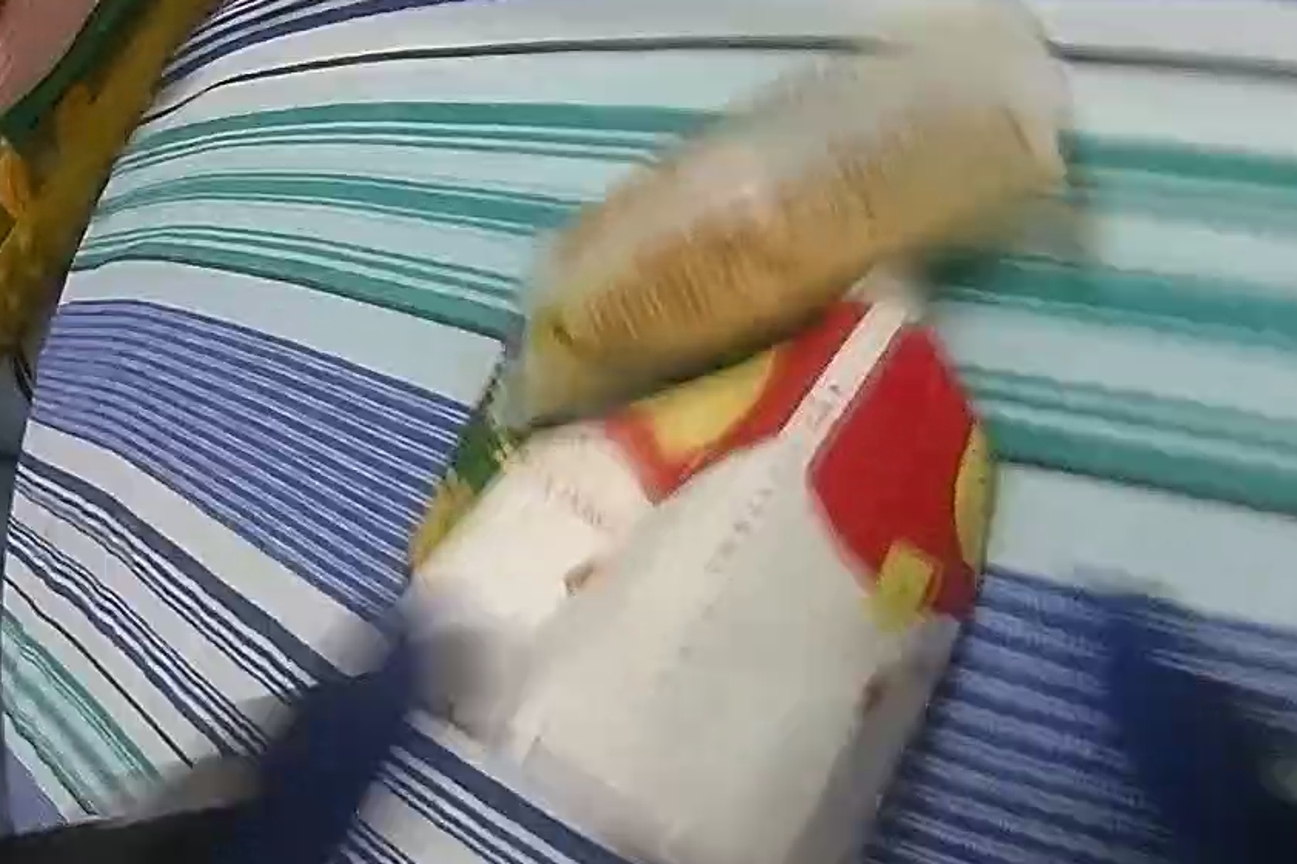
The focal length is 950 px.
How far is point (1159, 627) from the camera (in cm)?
10.8
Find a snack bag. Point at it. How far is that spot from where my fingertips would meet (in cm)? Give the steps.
Where the fingertips would meet: pixel (758, 623), depth: about 12.9 cm
Snack bag: pixel (877, 157), depth: about 11.6 cm
Forward = object depth - fingertip depth = 11.6 - 12.9 = -1.3 cm
Right of the fingertips: about 1.5 cm
Down from the fingertips: about -6.2 cm
Straight-line distance = sqrt(forward^2 + right^2 + down^2) = sqrt((-1.3)^2 + 1.5^2 + (-6.2)^2) = 6.5 cm
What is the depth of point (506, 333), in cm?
17.1
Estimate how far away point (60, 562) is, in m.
0.27
